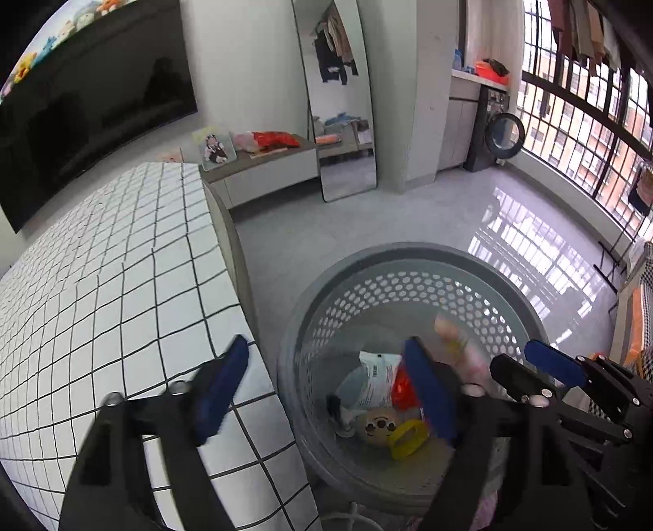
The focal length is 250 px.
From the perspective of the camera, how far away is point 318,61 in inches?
38.84

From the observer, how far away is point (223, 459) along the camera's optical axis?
0.115m

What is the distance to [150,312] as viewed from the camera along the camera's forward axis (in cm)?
18.8

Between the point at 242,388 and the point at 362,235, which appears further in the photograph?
the point at 362,235

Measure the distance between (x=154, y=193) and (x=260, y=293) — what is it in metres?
0.784

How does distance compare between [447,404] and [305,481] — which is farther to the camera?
[305,481]

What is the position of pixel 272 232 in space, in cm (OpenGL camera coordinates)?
(-30.3, 22.9, -136.4)

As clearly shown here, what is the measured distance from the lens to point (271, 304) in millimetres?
1052

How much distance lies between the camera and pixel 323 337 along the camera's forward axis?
28.0cm

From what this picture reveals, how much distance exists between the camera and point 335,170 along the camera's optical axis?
57.74 inches

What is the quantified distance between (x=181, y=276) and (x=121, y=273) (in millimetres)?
102

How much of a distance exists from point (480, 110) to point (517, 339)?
212.4 cm

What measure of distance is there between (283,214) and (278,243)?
258 mm

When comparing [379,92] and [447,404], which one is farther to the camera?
[379,92]

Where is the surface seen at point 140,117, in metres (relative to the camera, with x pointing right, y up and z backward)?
(-0.922, 0.768, -0.795)

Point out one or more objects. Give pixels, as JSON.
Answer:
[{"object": "desk", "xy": [102, 266]}]

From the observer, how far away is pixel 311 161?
1.321 metres

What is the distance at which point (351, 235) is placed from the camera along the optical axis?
1.326 m
